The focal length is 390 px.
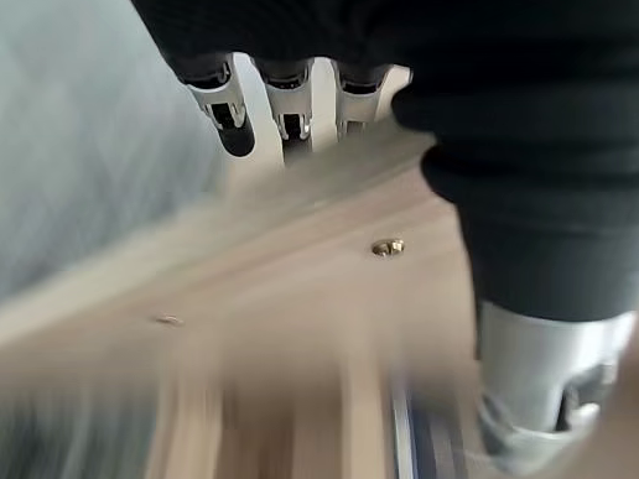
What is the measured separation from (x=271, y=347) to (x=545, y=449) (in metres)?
0.184

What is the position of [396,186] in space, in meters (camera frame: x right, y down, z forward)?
(0.020, -0.014, 0.101)

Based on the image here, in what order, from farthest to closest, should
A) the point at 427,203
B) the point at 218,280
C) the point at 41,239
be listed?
the point at 41,239, the point at 218,280, the point at 427,203

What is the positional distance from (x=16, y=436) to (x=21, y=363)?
45.1 centimetres

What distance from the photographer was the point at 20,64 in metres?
0.752

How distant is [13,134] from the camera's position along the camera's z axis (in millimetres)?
692

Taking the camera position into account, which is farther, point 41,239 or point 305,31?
point 41,239

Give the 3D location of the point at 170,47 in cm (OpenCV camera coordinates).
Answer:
(-3.5, -4.5, 9.5)

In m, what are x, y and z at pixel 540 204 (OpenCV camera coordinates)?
(0.035, -0.005, 0.062)

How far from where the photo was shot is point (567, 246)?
0.064 m

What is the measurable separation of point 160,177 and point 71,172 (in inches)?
7.68

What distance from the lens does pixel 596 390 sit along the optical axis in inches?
3.05

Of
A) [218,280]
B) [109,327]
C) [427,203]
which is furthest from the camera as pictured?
[109,327]

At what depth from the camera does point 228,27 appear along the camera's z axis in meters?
0.082

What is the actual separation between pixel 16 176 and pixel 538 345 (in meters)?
0.818

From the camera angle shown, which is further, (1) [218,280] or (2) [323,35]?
(1) [218,280]

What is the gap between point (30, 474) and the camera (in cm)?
53.2

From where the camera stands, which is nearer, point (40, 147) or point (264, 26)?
point (264, 26)

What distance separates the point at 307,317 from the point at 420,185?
125 mm

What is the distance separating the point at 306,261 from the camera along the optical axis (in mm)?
148

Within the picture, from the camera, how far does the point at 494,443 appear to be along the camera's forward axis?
95mm

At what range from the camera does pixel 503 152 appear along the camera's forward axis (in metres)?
0.063

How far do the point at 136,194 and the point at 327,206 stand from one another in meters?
0.838
